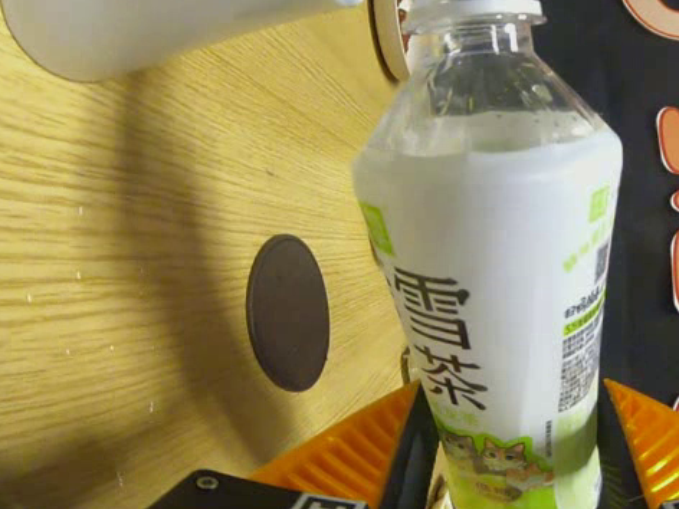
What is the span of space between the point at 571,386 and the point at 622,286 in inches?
23.06

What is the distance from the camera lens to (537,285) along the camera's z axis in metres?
0.082

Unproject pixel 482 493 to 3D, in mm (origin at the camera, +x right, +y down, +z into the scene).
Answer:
(36, 89, 128)

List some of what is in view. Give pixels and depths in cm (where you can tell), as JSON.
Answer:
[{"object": "uncapped bottle", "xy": [494, 260], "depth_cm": 8.0}, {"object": "coaster", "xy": [286, 312]}]

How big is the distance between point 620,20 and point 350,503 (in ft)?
2.655

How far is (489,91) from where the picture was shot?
7.8 centimetres

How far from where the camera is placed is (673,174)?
545 mm

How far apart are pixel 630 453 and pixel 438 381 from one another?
5.2 centimetres

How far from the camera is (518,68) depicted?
78mm

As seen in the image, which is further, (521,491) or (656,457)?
(521,491)

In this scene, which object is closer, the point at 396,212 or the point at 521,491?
the point at 396,212

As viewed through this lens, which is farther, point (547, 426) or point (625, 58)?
point (625, 58)

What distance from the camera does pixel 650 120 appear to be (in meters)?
0.555

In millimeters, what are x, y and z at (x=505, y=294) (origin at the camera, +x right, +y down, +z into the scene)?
(30, 9, 83)

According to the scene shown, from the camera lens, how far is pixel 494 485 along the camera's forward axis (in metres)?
0.121

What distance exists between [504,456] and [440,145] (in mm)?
94

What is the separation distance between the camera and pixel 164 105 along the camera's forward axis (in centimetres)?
20.4

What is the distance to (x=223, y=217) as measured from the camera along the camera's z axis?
0.817ft
